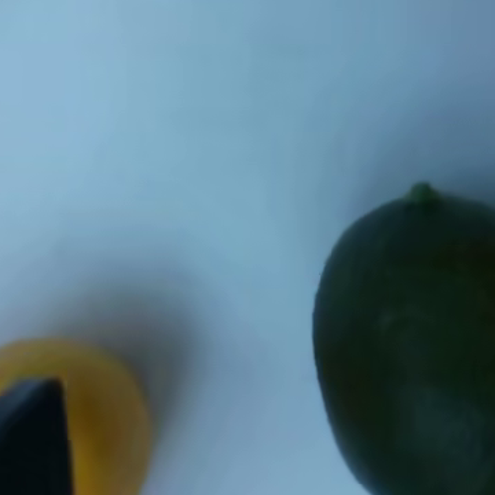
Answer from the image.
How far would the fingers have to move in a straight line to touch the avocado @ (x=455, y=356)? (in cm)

Right now, the avocado @ (x=455, y=356) is 3.3 cm from the gripper tips.

